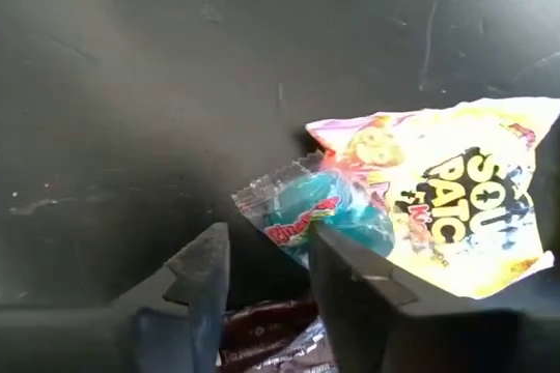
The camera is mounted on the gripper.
The gap between the jaw tips and the blue sweet seen at <325, 211> is about 2 centimeters.
To reach the yellow packet seen at <452, 197>, the hand has to go right.
In camera coordinates, the yellow packet seen at <452, 197> has a depth of 10 centimeters.
Pointing the TCP at the yellow packet seen at <452, 197> means moving it in the image up.
